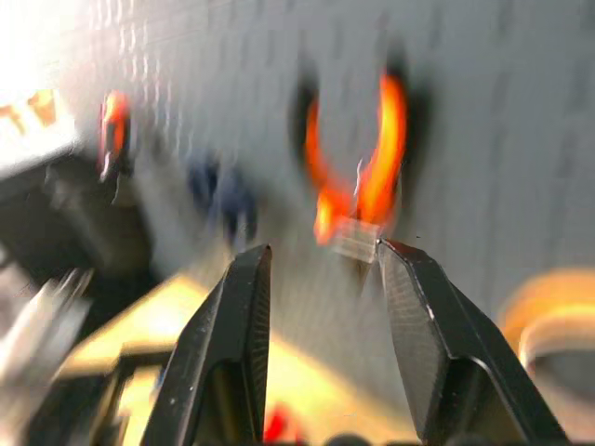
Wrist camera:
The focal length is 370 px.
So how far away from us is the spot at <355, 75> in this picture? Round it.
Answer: 20 centimetres
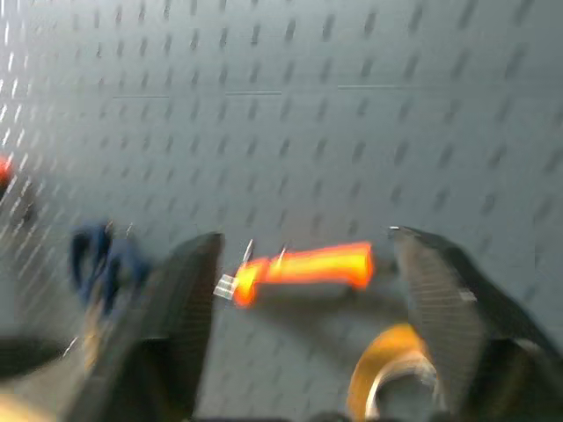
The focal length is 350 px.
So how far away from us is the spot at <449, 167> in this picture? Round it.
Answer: 18 centimetres
